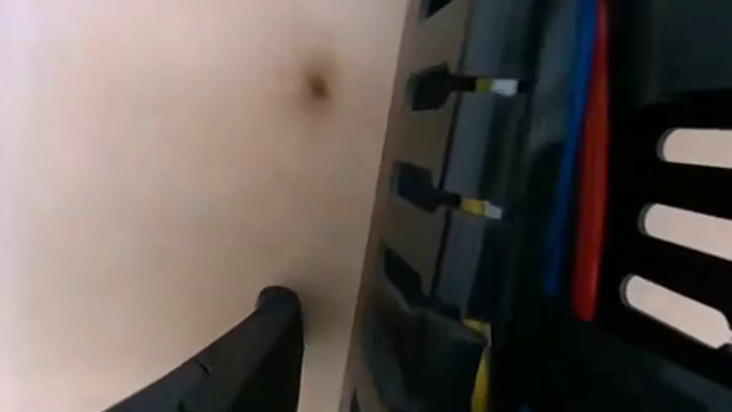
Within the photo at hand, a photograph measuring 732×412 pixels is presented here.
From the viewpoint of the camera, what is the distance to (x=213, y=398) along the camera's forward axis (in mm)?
61

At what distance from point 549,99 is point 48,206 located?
85mm

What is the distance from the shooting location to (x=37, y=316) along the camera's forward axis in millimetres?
93

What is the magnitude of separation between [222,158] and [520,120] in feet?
0.169

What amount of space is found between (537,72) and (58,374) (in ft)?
0.326

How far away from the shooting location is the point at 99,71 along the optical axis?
8.8 centimetres

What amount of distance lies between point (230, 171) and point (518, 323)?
5.6 cm

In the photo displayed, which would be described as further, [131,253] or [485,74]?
[131,253]

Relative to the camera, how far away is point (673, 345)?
8.4 cm

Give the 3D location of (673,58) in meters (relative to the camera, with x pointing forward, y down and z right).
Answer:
(0.085, -0.024, 0.050)

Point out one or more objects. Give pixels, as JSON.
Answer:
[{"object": "cables", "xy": [592, 147]}]

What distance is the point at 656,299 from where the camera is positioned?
0.289 feet

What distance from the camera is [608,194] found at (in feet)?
0.302

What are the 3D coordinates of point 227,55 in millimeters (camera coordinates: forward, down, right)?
(90, -26, -24)

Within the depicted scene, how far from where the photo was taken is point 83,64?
3.43 inches

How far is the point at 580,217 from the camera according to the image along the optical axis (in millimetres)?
85
